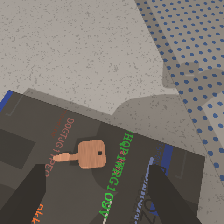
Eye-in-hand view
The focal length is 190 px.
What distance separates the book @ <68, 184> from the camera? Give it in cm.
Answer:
14.7cm.
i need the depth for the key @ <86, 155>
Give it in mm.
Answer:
It's roughly 153mm from the lens.
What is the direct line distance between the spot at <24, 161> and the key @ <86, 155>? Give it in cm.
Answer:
That's roughly 5.2cm.
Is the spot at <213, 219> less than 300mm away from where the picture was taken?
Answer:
Yes.
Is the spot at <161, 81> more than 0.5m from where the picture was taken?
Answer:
No.
